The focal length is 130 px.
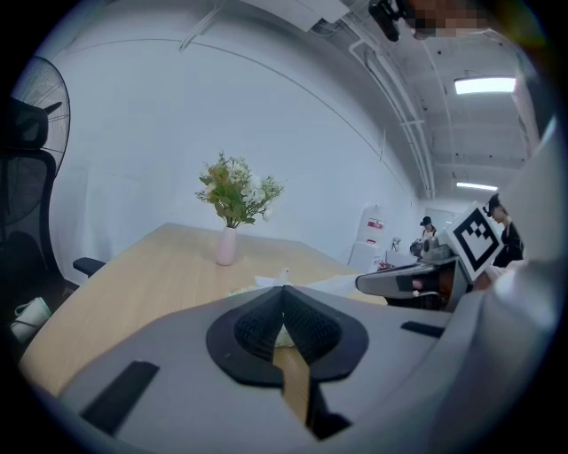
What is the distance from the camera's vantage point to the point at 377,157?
1589mm

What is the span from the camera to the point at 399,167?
6.904ft

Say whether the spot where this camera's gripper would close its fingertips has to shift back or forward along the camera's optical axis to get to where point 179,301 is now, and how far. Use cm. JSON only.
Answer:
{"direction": "forward", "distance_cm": 8.7}

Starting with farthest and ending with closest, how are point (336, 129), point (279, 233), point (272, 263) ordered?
point (336, 129) → point (279, 233) → point (272, 263)

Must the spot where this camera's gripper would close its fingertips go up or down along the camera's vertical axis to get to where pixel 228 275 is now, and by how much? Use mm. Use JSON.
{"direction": "down", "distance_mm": 91}

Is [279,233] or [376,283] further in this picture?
[279,233]

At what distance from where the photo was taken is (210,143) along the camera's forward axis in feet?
2.250

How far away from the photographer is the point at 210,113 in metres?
0.637

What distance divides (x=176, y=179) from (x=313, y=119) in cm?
117.4

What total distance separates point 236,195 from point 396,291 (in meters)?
0.370

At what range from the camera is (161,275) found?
0.789ft

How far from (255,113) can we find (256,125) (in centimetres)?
9.2

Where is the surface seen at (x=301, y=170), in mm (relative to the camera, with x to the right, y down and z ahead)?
(144, -433, 1020)

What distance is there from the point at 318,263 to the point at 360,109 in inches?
80.12

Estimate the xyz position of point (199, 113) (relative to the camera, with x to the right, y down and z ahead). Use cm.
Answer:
(-52.1, -69.6, 60.3)

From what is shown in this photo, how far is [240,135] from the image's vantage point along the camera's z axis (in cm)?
75.9

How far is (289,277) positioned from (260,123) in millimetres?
976

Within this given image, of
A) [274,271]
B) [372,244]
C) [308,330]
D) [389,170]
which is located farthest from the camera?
[389,170]

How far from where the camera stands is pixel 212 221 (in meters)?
0.781

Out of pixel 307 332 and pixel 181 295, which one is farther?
pixel 181 295

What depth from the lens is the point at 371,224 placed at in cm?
144.5

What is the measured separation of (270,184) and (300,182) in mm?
696

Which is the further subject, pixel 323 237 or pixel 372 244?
pixel 372 244

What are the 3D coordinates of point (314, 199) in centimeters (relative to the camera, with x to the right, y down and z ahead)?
(27.2, -22.3, 113.1)

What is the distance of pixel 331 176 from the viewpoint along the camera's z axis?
1.186 metres

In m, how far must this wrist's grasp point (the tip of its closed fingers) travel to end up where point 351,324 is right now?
0.062

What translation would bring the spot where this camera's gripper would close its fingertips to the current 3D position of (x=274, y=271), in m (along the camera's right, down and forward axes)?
(-0.038, 0.113, 0.346)
